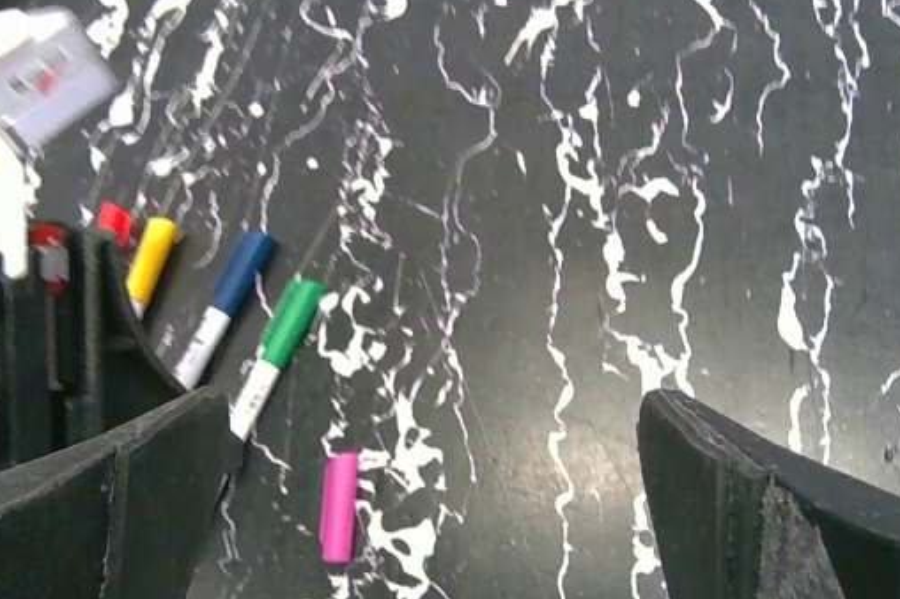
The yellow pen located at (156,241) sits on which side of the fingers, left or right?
left
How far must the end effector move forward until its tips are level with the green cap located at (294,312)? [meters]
0.115 meters forward.
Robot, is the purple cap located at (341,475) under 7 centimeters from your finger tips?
No
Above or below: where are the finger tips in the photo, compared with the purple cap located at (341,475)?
The finger tips appear above the purple cap located at (341,475) in the photo.
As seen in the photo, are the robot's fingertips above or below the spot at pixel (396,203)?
The robot's fingertips appear below the spot at pixel (396,203) in the photo.
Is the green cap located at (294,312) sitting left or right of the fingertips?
My answer: left.
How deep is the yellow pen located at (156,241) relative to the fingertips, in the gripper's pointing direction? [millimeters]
I'd say 159 millimeters.
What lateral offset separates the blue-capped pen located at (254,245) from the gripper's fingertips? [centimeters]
8.8 centimeters left or so.
